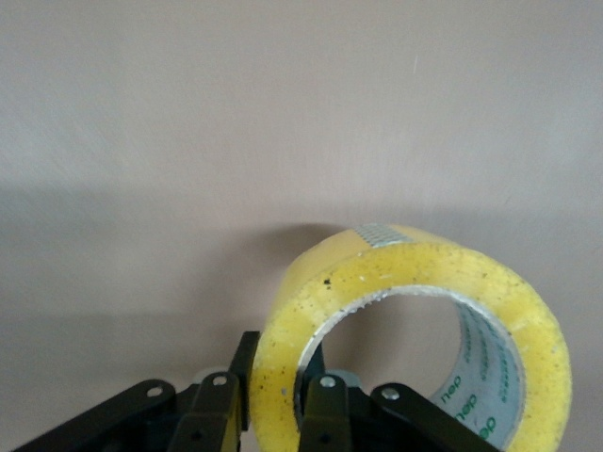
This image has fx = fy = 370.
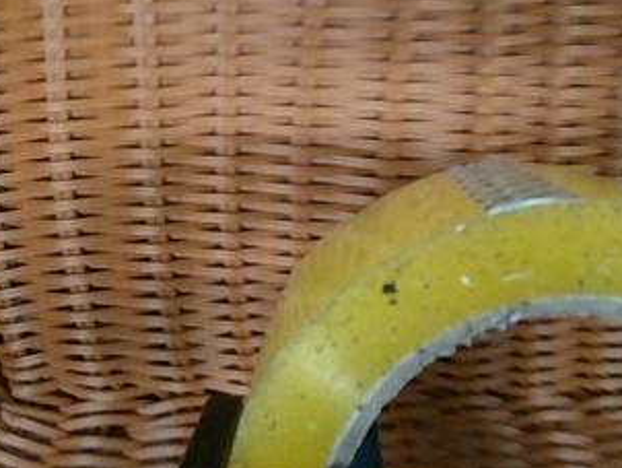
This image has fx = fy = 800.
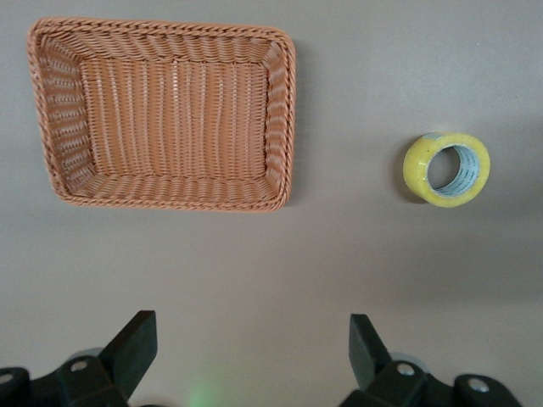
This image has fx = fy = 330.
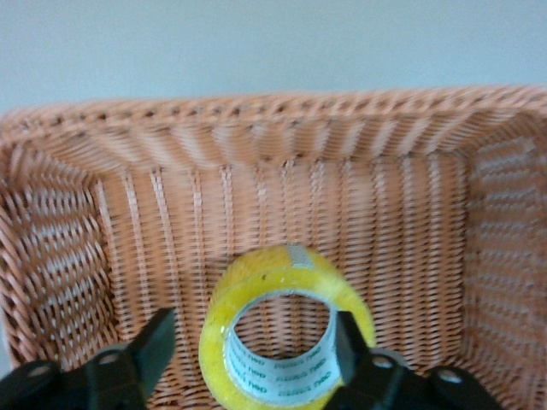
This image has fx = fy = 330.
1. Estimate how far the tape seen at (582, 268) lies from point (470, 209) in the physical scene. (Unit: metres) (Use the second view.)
0.02 meters
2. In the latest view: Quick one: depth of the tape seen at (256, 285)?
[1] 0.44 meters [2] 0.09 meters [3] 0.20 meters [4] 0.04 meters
3
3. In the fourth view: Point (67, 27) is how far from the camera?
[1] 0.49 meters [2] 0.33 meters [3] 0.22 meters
3
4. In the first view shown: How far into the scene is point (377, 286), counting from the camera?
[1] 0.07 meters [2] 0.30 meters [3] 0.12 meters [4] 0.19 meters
3
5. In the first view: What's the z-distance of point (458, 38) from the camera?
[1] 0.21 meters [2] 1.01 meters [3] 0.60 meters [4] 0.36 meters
1
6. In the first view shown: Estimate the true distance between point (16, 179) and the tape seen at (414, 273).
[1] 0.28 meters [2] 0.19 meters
2
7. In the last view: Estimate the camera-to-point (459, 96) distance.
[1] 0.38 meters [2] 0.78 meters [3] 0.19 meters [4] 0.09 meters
3
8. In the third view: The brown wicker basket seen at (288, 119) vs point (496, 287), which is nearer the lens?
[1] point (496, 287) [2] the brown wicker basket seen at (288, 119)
2
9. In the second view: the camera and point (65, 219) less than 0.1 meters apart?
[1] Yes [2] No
2
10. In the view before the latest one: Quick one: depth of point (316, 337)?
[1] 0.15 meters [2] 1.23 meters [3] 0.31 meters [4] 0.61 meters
4
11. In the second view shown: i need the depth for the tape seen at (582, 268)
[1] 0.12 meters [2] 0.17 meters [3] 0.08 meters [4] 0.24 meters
1
